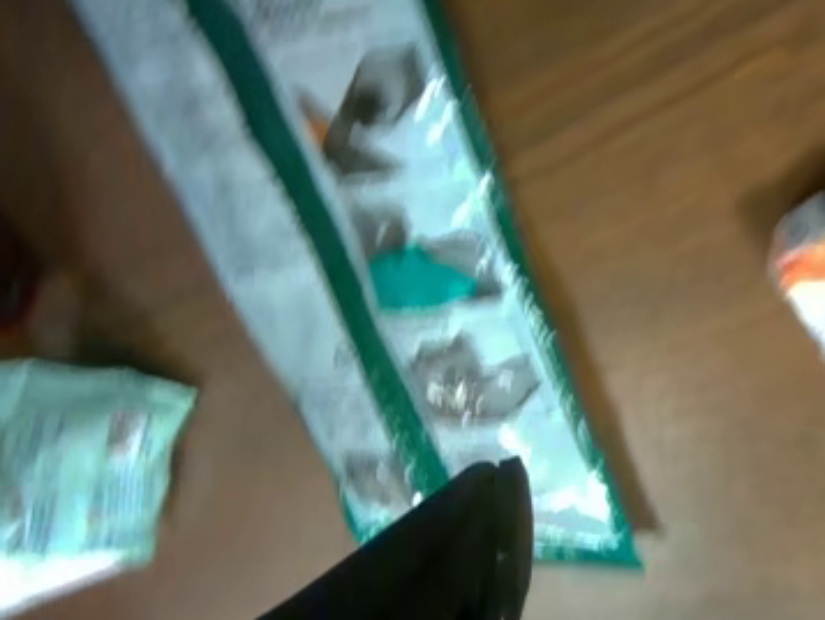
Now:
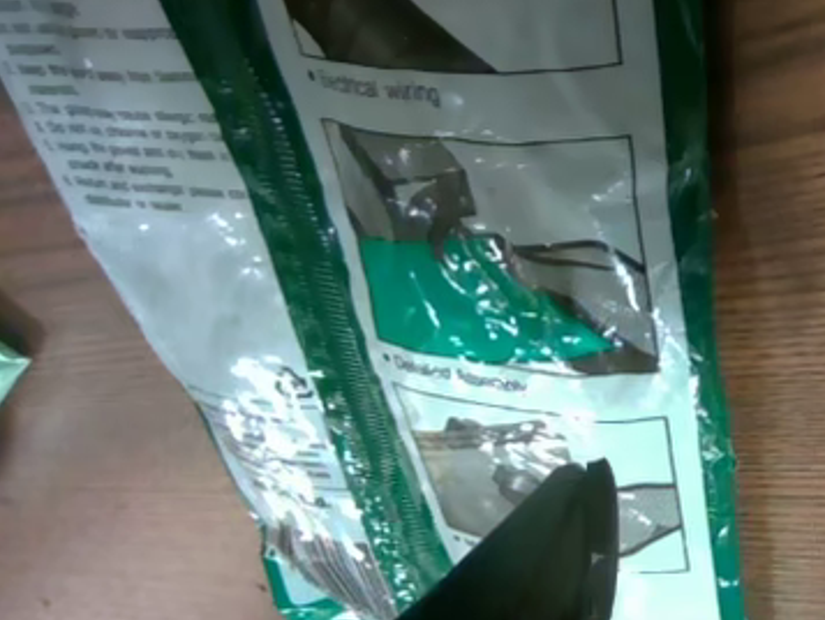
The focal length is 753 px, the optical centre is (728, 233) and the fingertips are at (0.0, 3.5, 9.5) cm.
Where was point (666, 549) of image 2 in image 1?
[534, 400]
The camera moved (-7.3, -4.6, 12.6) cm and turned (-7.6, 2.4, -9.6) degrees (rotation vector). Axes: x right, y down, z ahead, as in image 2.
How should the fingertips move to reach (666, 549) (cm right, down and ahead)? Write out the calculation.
Match in image 1: (534, 400)
Lens distortion: small
Corrected for the turn = (534, 400) rotated by (7.6, -2.4, 9.6) degrees = (487, 263)
Parallax in y = 263 - 549 = -286 px
Pixels from centre = 263 - 233 = 30 px
Depth = (focal length · move down - pixels from centre · move ahead) / parallax = (753 · (-4.6) - 30 · 12.6) / (-286) = (-3463.8 - 378) / (-286) = -3841.8 / (-286) = 13.4 cm
Right of the camera = (x - centre x) · depth / focal length = (666 - 728) · 13.4 / 753 = -1.1 cm
Down from the camera = (y - centre y) · depth / focal length = (549 - 233) · 13.4 / 753 = 5.6 cm
Offset = (right, down, depth) - fingertips = (-1.1, 5.6, 13.4) - (0.0, 3.5, 9.5) = (-1.1, 2.1, 3.9) cm
Between the fingers? no
